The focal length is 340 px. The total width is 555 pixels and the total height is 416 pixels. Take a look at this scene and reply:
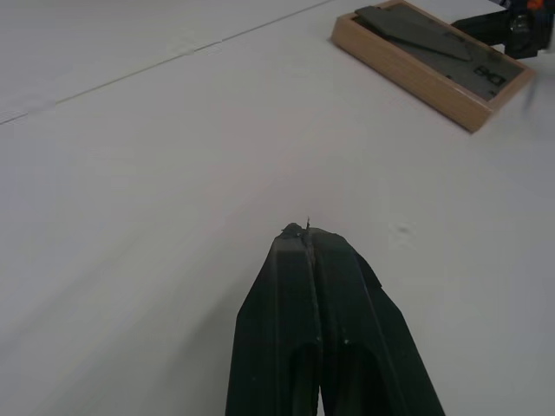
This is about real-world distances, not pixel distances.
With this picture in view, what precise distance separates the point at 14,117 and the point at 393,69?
0.285m

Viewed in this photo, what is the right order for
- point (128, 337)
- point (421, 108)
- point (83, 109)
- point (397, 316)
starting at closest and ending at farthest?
point (397, 316) < point (128, 337) < point (83, 109) < point (421, 108)

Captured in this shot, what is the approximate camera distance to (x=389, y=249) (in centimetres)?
19.3

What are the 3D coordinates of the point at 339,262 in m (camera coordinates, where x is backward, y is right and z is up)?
(-0.072, 0.013, -0.011)

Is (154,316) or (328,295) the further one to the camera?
(154,316)

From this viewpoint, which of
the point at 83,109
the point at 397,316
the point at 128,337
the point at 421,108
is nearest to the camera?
the point at 397,316

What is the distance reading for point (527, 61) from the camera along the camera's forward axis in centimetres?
39.2

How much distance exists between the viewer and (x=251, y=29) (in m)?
0.311

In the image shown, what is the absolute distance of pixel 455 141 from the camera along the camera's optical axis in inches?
10.82

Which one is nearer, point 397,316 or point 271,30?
point 397,316

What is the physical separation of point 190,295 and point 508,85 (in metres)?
0.314

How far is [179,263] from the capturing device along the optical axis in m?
0.162

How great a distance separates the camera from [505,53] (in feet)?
1.132

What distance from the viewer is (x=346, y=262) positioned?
7.3 cm

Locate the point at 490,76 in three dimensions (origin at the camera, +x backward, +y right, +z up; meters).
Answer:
(-0.297, 0.187, 0.117)

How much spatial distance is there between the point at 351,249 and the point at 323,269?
0.036ft

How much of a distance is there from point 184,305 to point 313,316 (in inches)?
4.08

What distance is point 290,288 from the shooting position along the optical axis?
6.6cm

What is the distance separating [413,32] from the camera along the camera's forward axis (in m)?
0.313

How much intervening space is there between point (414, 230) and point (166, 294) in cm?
14.4

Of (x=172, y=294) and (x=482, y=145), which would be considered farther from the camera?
(x=482, y=145)

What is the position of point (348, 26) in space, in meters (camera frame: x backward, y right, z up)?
(-0.306, 0.063, 0.166)
